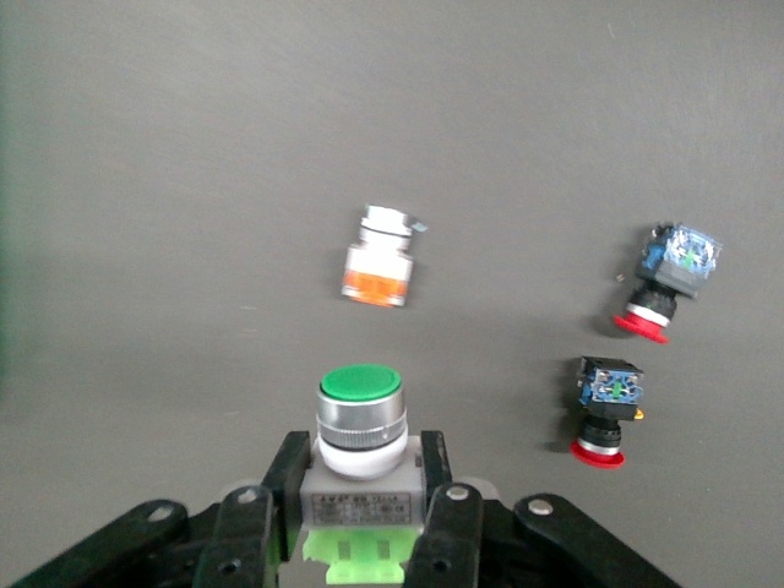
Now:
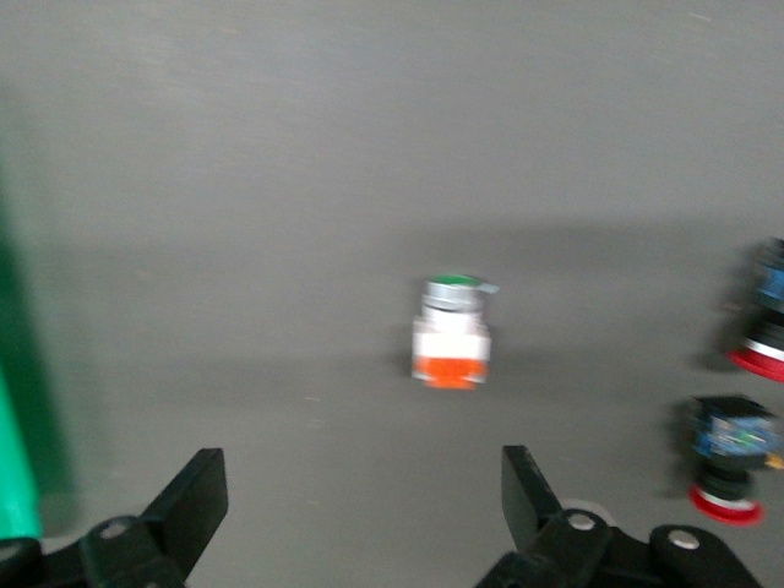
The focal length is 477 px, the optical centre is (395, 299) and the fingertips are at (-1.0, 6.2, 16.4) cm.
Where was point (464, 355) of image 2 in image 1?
[389, 276]
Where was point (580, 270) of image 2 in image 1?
[496, 225]
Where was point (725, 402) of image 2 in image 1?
[607, 360]
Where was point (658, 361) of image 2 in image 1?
[554, 317]
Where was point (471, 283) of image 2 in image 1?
[404, 214]
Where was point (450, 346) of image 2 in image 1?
[378, 264]
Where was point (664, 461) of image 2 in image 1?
[551, 413]
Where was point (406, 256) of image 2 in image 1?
[353, 188]
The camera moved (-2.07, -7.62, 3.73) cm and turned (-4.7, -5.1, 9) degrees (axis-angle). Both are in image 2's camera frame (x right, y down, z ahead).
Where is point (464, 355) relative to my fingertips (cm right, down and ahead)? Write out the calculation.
Match in image 1: (389, 276)
Lens distortion: small
Without the rotation = (389, 276) rotated by (4.7, 5.1, -9) degrees = (425, 234)
Shift in y = 234 - 355 = -121 px
Pixels from centre = 234 - 299 = -65 px
Depth = (focal length * move down - pixels from centre * move ahead) / shift = (477 * (-7.62) - (-65) * 3.73) / (-121) = (-3634.74 - (-242.45)) / (-121) = -3392.29 / (-121) = 28.0 cm
Right of the camera = (x - centre x) * depth / focal length = (464 - 395) * 28.0 / 477 = 4.1 cm
Down from the camera = (y - centre y) * depth / focal length = (355 - 299) * 28.0 / 477 = 3.3 cm
Offset = (right, down, depth) - fingertips = (4.1, 3.3, 28.0) - (-1.0, 6.2, 16.4) = (5.1, -2.9, 11.6) cm
Is that point where the fingertips would close? no
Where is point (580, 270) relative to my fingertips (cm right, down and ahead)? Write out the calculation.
Match in image 1: (496, 225)
Lens distortion: small
Without the rotation = (496, 225) rotated by (4.7, 5.1, -9) degrees = (527, 163)
Shift in y = 163 - 270 = -107 px
Pixels from centre = 163 - 299 = -136 px
Depth = (focal length * move down - pixels from centre * move ahead) / shift = (477 * (-7.62) - (-136) * 3.73) / (-107) = (-3634.74 - (-507.28)) / (-107) = -3127.46 / (-107) = 29.2 cm
Right of the camera = (x - centre x) * depth / focal length = (580 - 395) * 29.2 / 477 = 11.3 cm
Down from the camera = (y - centre y) * depth / focal length = (270 - 299) * 29.2 / 477 = -1.8 cm
Offset = (right, down, depth) - fingertips = (11.3, -1.8, 29.2) - (-1.0, 6.2, 16.4) = (12.3, -8.0, 12.8) cm
Is that point where the fingertips would close? no
